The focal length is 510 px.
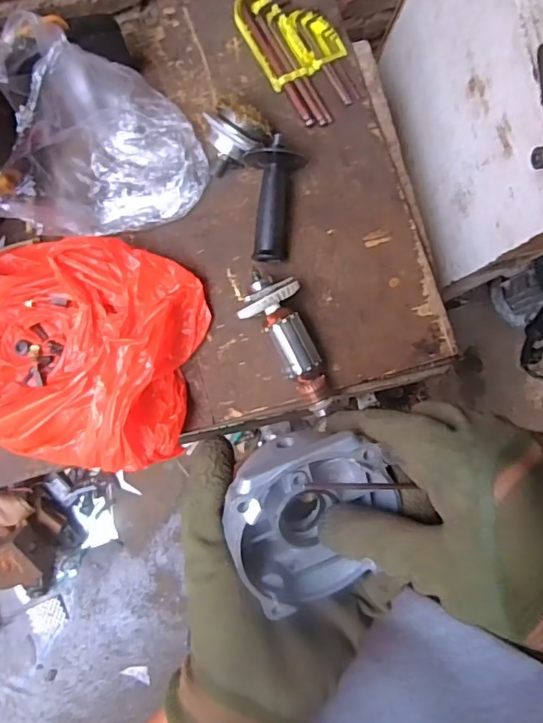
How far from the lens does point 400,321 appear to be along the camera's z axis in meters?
0.547

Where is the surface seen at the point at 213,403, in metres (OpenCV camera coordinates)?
(-0.065, 0.045, 0.544)

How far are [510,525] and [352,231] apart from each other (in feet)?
1.322

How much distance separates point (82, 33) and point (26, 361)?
13.13 inches

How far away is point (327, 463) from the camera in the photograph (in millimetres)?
279

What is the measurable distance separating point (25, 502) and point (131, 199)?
96.2 cm

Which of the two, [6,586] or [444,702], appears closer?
[444,702]

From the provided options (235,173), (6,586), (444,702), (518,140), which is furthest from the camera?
(6,586)

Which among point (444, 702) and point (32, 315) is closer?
point (444, 702)

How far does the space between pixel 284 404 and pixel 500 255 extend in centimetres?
27.3

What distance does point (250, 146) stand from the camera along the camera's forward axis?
51.4 cm

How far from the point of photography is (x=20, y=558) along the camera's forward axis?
116.4 cm

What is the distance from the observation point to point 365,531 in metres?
0.250

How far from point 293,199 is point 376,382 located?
217 mm

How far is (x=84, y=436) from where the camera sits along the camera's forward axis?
1.619 ft

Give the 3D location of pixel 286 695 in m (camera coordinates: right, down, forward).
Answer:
(0.006, 0.166, 0.257)

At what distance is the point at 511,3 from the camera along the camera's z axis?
1.570ft

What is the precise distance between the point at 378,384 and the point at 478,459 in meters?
0.360

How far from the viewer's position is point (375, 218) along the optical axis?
55.6cm

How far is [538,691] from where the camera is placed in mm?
312

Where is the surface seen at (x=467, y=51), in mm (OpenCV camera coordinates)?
(198, -320, 552)

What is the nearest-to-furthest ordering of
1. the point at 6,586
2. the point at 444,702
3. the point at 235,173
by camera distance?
the point at 444,702 < the point at 235,173 < the point at 6,586

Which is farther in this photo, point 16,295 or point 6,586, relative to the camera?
point 6,586
